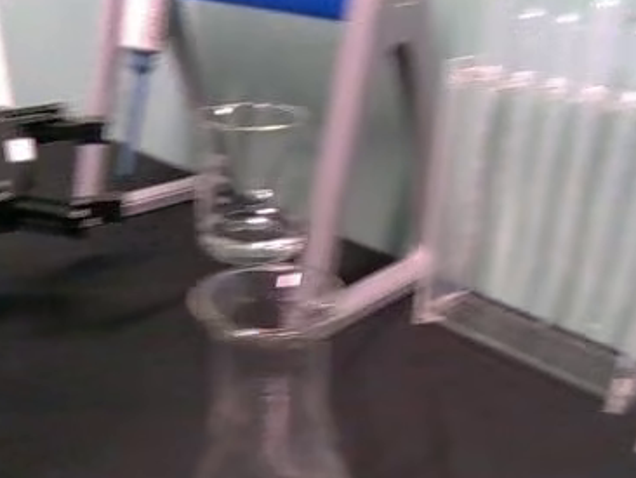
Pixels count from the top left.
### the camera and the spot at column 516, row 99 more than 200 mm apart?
yep

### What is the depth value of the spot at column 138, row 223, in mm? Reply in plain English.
644 mm, roughly.

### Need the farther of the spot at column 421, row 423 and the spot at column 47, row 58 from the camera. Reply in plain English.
I think the spot at column 47, row 58.

